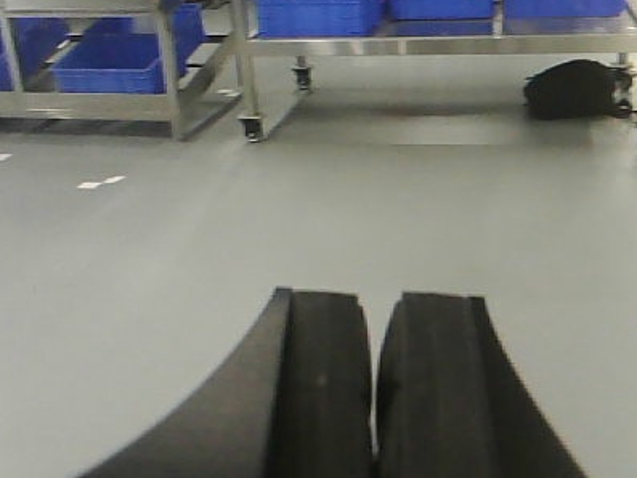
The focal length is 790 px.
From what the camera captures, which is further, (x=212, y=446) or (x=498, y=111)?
(x=498, y=111)

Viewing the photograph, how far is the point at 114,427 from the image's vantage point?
5.218 ft

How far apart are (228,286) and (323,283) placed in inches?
9.44

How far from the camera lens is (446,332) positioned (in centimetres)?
9.9

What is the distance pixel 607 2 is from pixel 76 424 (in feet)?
7.450

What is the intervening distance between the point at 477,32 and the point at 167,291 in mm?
1440

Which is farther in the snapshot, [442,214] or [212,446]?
[442,214]

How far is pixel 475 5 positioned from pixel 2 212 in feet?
5.923

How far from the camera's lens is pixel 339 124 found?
3063mm

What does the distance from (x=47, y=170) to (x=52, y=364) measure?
4.119ft

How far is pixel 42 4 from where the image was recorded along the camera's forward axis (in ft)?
9.656

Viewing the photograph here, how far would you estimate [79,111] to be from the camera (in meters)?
3.139

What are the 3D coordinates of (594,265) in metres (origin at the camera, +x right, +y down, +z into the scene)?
(0.687, 0.066, 1.964)

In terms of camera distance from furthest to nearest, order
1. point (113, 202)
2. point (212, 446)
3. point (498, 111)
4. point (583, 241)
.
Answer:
point (498, 111)
point (113, 202)
point (583, 241)
point (212, 446)

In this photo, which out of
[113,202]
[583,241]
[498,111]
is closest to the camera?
[583,241]

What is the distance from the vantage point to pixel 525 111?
9.920 ft

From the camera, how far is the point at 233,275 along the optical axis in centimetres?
208.0

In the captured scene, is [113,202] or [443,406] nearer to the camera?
[443,406]

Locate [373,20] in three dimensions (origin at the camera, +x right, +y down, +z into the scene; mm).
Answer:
(202, -814, 2888)

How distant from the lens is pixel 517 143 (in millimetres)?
2736

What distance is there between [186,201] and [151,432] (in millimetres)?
2484

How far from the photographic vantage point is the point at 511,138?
2772 mm

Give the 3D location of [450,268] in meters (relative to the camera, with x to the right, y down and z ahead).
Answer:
(0.333, 0.075, 2.004)
